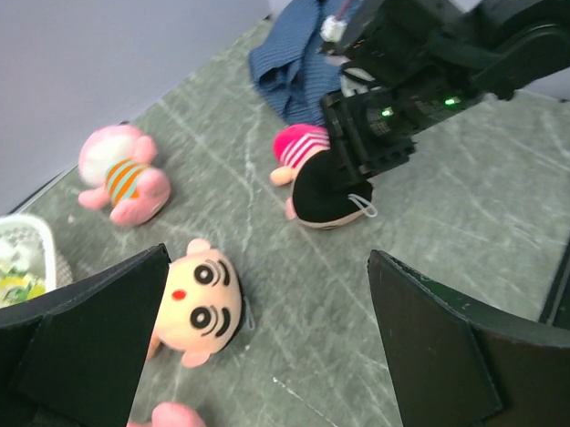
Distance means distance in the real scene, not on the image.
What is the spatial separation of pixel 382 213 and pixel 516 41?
29.0 centimetres

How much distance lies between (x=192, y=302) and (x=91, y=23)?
1.584 feet

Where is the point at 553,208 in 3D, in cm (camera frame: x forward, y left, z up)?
(47.4, -35.7, 0.7)

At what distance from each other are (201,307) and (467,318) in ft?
1.047

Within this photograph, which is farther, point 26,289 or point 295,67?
point 295,67

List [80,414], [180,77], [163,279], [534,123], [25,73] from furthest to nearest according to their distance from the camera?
[180,77]
[534,123]
[25,73]
[163,279]
[80,414]

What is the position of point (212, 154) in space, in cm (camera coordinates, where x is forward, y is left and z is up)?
(60.0, 12.3, 10.0)

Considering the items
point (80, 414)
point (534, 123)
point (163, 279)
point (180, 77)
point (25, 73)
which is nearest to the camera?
point (80, 414)

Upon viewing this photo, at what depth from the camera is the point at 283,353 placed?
0.410 m

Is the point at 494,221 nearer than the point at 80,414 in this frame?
No

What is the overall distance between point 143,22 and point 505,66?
0.598 m

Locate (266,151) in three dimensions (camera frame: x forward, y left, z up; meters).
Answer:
(0.590, 0.030, 0.102)

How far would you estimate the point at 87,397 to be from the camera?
0.090 metres

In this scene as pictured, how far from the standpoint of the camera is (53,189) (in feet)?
1.961

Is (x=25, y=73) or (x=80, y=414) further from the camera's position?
(x=25, y=73)

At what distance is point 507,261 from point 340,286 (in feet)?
0.683

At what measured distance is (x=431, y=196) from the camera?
50.5cm

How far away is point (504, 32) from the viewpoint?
0.234 meters

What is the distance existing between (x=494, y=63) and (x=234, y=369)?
38.2cm

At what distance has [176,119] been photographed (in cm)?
66.1

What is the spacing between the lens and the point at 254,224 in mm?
513

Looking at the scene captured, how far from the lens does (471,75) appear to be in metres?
0.257

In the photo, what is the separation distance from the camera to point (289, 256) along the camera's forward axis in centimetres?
47.8
